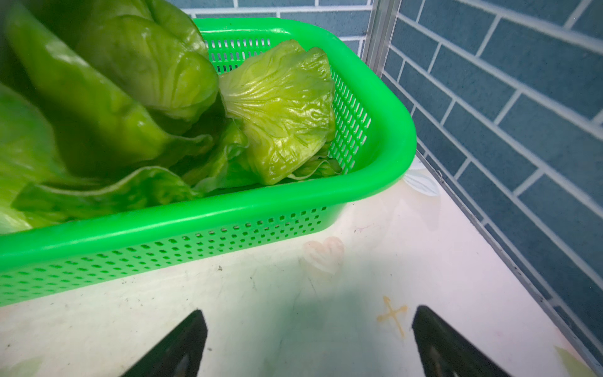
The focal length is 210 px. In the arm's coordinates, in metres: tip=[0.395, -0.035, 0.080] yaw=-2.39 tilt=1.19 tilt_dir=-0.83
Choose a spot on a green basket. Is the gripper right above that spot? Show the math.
Green basket: at (53, 259)
Where the gripper would land: (302, 344)
Error right in the image ≈ -0.103 m
Error up in the image ≈ 0.011 m
Image right, in the arm's axes = (cos(yaw), sin(yaw)) = (cos(-2.39), sin(-2.39)) = (-0.731, -0.683)
Image up, in the arm's axes = (-sin(yaw), cos(yaw)) = (0.683, -0.731)
Move = error right × image right + error up × image up = -0.103 × (-0.731, -0.683) + 0.011 × (0.683, -0.731) = (0.083, 0.062) m
Target = tip + move = (0.395, -0.035) + (0.083, 0.062) = (0.478, 0.027) m
Length of the move = √(0.083² + 0.062²) = 0.104 m
Lined up (within 0.02 m)? 0.104 ≥ 0.02, so no
